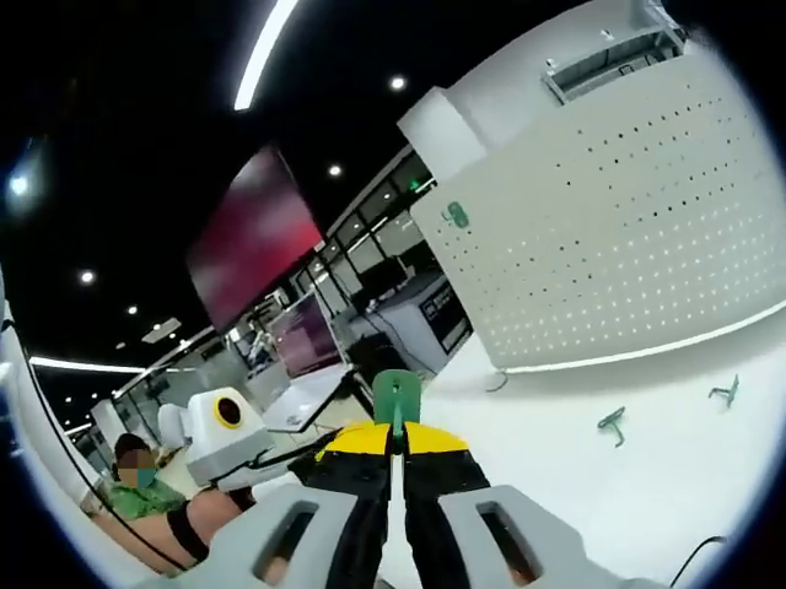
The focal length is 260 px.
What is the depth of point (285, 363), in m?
0.880
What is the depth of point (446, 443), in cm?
8.5
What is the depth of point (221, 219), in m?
0.630
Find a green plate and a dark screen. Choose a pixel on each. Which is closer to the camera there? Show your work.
Green plate: at (397, 396), depth ≈ 13.1 cm
Dark screen: at (252, 252), depth ≈ 62.5 cm
Comparison: 13.1 < 62.5
Closer to the camera: green plate
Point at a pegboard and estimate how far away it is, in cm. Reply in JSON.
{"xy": [615, 233], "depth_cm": 23.8}
